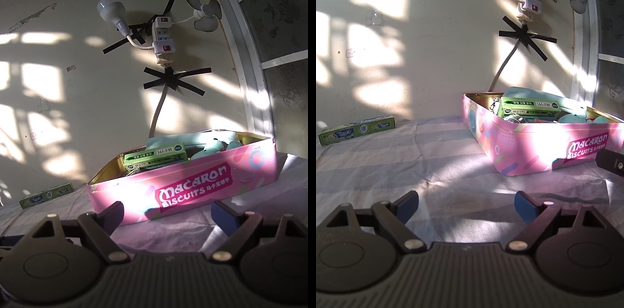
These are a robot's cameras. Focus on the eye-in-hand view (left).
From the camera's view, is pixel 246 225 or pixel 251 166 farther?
pixel 251 166

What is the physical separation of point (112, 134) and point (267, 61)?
56.5cm

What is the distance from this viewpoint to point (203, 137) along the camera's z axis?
36.0cm

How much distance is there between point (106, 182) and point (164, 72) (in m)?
0.435

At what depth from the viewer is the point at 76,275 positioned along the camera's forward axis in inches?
1.67

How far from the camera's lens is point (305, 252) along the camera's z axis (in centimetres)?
4.0

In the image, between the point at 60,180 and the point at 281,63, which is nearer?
the point at 281,63

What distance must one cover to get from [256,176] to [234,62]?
0.503 meters

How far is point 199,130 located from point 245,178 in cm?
36.3

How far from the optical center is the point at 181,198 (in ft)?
0.782

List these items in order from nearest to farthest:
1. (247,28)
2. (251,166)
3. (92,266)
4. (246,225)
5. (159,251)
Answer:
(92,266), (246,225), (159,251), (251,166), (247,28)

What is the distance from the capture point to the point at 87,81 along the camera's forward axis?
0.514m

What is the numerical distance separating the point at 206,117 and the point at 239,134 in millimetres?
220

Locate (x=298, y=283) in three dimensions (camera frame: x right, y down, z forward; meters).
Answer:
(0.043, 0.039, 0.029)

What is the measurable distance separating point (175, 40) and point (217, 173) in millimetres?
505

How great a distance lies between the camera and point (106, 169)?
1.229ft

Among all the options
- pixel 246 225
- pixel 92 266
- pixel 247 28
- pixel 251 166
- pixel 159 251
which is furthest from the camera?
pixel 247 28

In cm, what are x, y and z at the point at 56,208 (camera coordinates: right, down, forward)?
(-25.8, 13.5, 39.3)

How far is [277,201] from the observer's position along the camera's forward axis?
18.7 centimetres

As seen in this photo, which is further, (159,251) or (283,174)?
(283,174)

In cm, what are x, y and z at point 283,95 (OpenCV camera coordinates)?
(39.3, -19.0, 41.6)

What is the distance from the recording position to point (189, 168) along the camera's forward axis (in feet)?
0.756

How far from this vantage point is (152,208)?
0.788 ft
